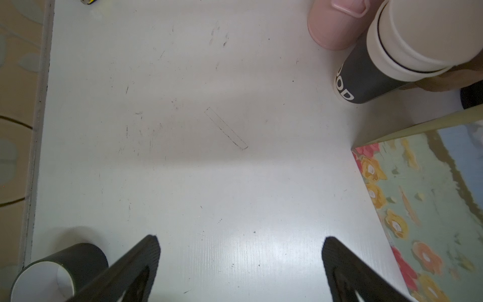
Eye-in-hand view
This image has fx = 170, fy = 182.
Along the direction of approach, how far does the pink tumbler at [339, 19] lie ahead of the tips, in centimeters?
roughly 22.2 cm
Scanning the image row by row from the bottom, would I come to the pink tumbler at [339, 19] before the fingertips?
no
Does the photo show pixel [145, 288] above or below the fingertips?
below
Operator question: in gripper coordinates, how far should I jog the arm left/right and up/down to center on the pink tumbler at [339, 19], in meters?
right by 0.137 m / up by 0.135 m
